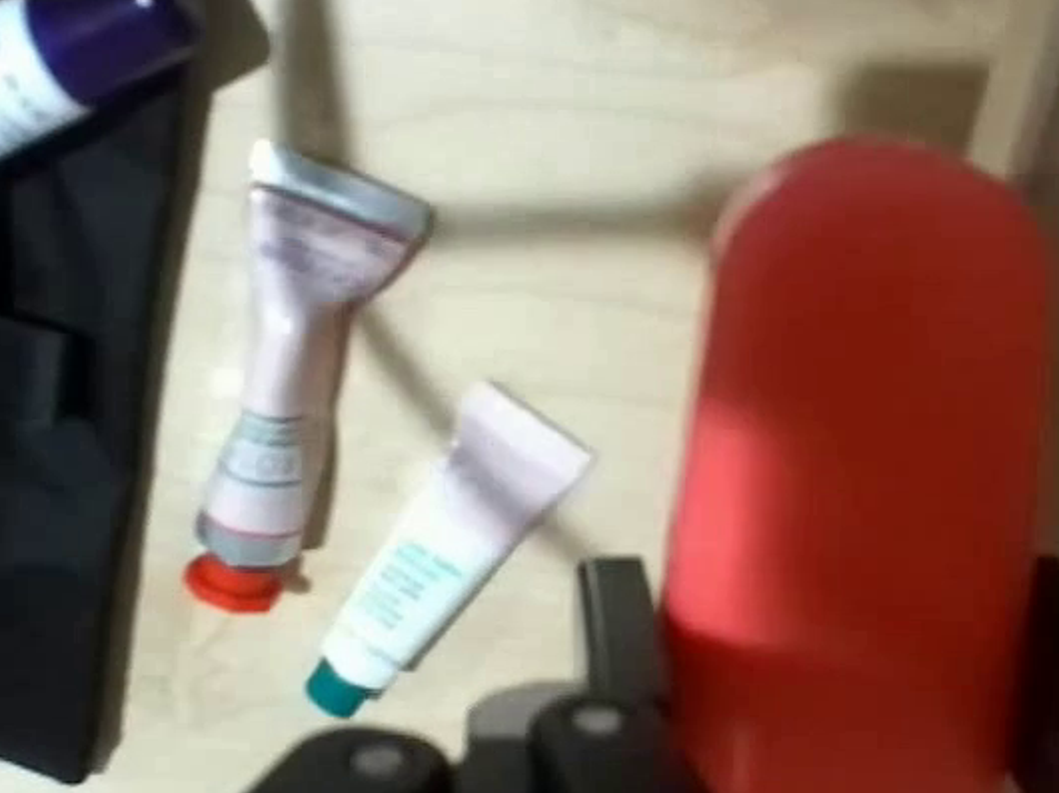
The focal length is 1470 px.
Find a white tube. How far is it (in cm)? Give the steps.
Pixel: (340, 226)
Endpoints: (189, 587), (347, 172)
Size in the image = √((347 − 189)² + (587 − 172)²) = 444 px
Real size ≈ 7.8 cm
Distance = focal length × real size ÷ size in the image = 1470 × 7.8 ÷ 444 = 25.8 cm
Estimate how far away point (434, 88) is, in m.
0.24
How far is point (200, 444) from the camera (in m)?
0.27
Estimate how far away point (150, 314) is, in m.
0.25
